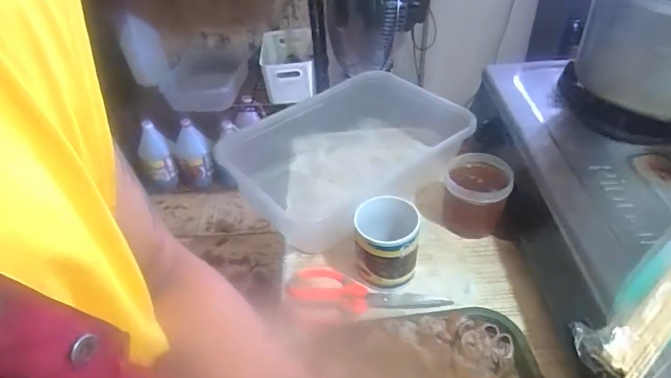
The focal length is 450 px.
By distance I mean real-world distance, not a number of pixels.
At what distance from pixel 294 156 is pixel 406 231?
0.34 meters

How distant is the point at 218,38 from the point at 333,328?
1.74 metres

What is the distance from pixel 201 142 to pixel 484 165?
56.57 inches

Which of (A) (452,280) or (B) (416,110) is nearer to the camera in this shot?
(A) (452,280)

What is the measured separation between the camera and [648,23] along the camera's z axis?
55.4 cm

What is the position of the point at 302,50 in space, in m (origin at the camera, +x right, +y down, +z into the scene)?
(-0.136, -0.562, 1.852)

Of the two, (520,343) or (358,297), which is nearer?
(520,343)

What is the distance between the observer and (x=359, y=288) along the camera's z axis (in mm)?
584

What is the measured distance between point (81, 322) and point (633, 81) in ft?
2.23

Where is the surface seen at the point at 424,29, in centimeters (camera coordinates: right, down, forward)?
(33.6, -59.9, 170.8)

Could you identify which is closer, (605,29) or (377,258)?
(377,258)

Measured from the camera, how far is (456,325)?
0.50 metres

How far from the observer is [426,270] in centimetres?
59.5

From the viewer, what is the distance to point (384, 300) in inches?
22.55

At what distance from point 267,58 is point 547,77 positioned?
1.20 m

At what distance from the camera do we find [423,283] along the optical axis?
0.58 meters

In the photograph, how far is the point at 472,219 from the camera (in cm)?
70.4

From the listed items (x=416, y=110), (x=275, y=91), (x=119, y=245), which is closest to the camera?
(x=119, y=245)

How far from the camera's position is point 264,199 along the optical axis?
0.63m

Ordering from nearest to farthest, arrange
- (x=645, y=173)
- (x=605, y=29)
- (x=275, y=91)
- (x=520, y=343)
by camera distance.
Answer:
(x=520, y=343) < (x=645, y=173) < (x=605, y=29) < (x=275, y=91)

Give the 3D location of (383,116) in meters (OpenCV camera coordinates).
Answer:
(0.092, -0.138, 0.861)

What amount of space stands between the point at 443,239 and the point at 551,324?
0.587 ft

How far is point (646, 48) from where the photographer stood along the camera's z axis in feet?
1.87
